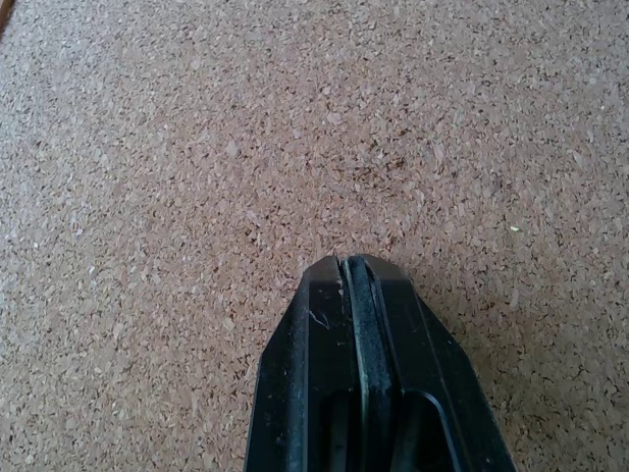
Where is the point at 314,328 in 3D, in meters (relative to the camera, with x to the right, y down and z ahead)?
(0.000, 0.015, 0.067)

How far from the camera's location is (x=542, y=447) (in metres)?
0.089

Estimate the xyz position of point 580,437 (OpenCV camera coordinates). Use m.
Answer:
(0.059, 0.045, 0.088)

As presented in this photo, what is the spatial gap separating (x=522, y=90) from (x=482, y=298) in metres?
0.062

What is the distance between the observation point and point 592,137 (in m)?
0.108

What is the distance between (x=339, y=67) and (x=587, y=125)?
73 millimetres

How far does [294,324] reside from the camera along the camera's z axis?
7.4cm

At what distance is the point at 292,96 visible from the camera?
12.9 centimetres

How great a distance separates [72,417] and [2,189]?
3.31 inches

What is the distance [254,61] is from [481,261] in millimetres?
97

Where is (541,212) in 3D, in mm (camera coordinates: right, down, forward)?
(59, -6, 104)

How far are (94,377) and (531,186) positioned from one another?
13.1cm

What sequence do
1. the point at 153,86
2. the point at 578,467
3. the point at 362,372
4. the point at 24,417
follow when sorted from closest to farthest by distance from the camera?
the point at 362,372 → the point at 578,467 → the point at 24,417 → the point at 153,86

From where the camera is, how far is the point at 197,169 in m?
0.127

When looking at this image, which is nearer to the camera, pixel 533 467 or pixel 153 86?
pixel 533 467

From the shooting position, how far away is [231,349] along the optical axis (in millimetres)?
107

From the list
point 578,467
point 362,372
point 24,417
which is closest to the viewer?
point 362,372

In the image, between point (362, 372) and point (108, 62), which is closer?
point (362, 372)

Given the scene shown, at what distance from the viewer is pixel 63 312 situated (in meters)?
0.119

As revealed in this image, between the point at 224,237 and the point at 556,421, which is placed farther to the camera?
the point at 224,237

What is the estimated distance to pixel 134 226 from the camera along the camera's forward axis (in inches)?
4.88

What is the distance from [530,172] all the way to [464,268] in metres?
0.032

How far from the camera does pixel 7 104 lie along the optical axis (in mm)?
150
